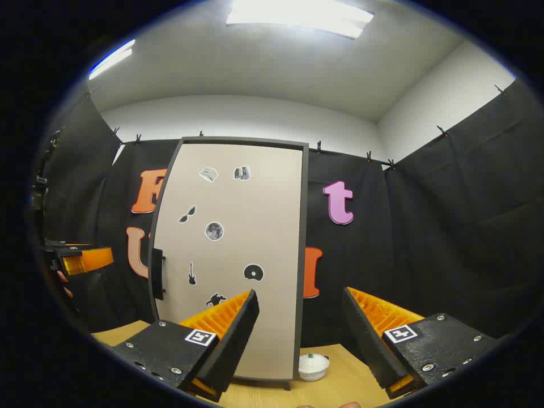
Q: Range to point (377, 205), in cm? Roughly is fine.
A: ~102cm
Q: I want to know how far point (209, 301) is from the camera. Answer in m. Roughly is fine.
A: ~0.36m
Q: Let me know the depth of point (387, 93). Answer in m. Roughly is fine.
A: ~1.46m
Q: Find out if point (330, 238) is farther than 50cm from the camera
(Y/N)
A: Y
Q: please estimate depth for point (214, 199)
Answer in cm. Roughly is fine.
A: ~45cm
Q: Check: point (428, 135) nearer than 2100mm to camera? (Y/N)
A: Y
